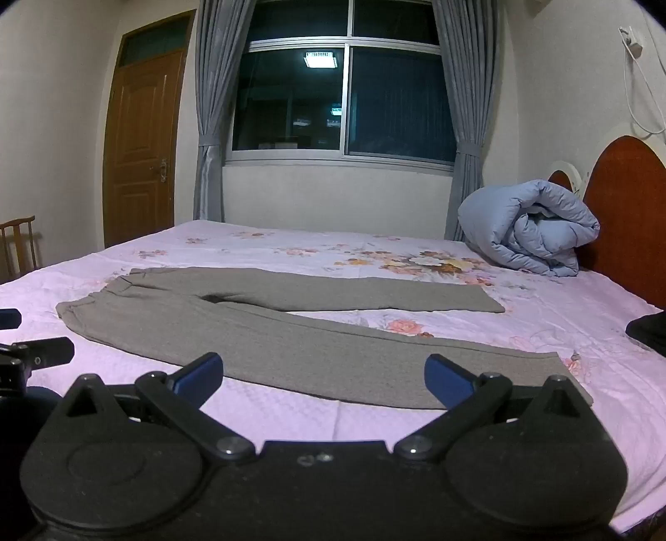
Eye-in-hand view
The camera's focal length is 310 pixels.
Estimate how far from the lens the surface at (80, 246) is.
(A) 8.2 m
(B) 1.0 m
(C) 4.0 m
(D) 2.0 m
(D)

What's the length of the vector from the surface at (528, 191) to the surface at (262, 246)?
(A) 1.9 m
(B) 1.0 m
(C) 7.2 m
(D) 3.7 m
(B)

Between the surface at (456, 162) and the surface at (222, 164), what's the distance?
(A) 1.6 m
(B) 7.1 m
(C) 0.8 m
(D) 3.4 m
(A)

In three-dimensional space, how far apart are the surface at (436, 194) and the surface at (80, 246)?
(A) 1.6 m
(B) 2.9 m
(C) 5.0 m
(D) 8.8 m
(B)

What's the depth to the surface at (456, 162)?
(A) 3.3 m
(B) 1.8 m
(B)

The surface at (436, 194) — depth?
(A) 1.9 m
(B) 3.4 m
(A)

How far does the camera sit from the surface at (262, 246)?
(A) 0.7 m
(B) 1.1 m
(B)

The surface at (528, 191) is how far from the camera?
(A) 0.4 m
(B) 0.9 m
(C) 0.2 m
(B)

